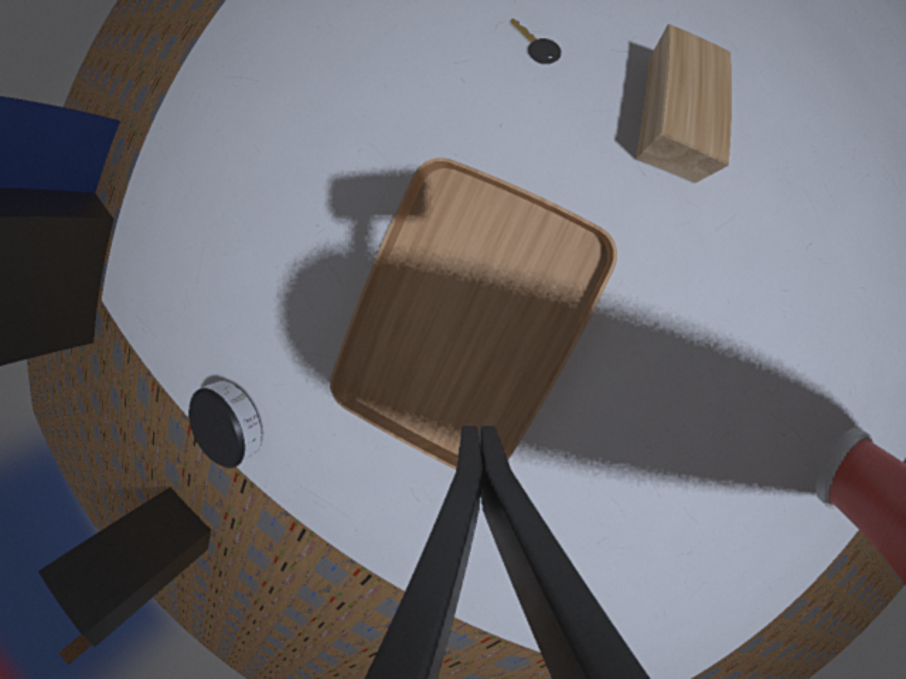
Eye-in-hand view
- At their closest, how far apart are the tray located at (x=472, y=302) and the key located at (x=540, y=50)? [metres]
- About 0.11 m.
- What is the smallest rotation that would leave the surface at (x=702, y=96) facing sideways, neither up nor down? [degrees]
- About 90 degrees.
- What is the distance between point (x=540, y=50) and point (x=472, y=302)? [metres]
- About 0.21 m.
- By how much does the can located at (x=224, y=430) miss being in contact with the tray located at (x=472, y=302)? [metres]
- About 0.11 m.
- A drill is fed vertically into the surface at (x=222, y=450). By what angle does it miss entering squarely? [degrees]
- About 0 degrees.
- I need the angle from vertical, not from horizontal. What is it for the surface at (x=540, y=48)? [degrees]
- About 90 degrees.
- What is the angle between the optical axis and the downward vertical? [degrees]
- About 15 degrees.
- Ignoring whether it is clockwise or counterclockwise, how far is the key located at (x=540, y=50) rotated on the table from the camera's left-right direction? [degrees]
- About 58 degrees.
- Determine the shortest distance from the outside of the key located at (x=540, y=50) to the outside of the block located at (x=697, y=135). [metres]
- About 0.07 m.
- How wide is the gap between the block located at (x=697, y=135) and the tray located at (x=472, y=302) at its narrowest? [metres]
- About 0.06 m.
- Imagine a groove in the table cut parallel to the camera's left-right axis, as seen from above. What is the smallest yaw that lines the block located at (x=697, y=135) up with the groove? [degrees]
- About 76 degrees.
